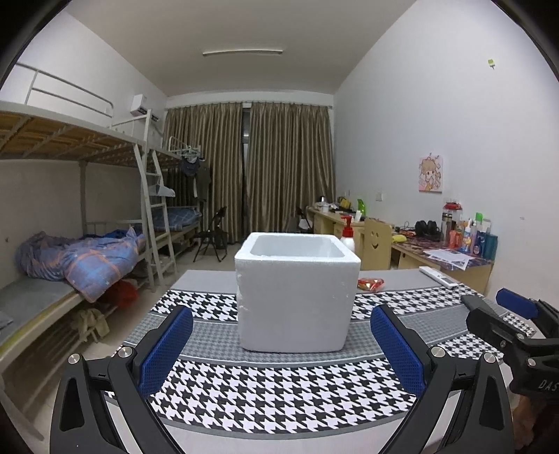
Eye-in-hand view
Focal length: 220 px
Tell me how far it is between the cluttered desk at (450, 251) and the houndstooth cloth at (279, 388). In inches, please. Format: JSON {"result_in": 48.0}
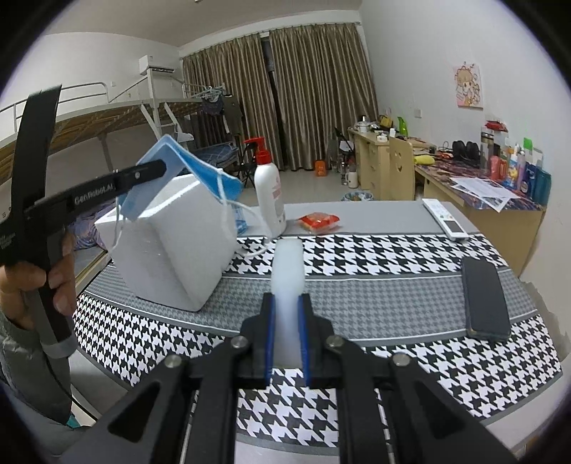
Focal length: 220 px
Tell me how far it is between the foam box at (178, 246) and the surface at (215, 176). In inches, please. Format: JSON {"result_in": 4.8}
